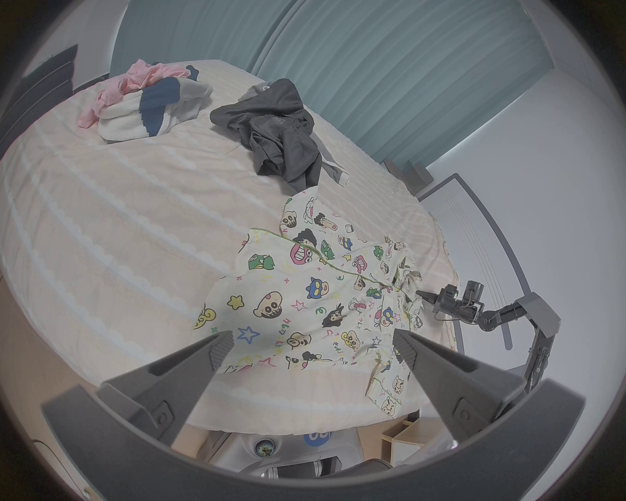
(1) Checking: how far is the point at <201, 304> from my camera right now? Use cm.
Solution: around 19.6 centimeters
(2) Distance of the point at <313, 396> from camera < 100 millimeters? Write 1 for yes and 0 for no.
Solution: 0
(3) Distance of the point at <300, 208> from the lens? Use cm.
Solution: around 36.0 centimeters
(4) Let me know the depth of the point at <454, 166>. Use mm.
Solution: around 1139 millimeters
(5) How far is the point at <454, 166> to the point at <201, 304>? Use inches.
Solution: around 75.0 inches
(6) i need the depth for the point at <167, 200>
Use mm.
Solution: around 220 millimeters
